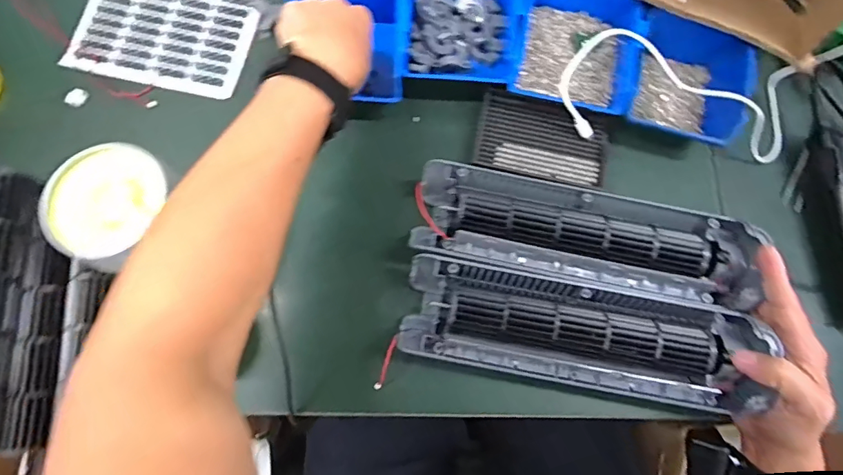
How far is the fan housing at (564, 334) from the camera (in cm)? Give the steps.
Edges: (401, 322), (776, 395)
Physical span: about 34.0 cm
Span in pixels = sqrt((776 - 401)^2 + (395 - 322)^2) = 382 px
Focal length: about 470 px
Depth = focal length * physical span / span in pixels = 470 * 34.0 / 382 = 41.8 cm
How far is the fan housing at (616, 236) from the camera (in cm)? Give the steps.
Edges: (425, 200), (756, 269)
Physical span: about 31.8 cm
Span in pixels = sqrt((756 - 425)^2 + (269 - 200)^2) = 338 px
Depth = focal length * physical span / span in pixels = 470 * 31.8 / 338 = 44.2 cm
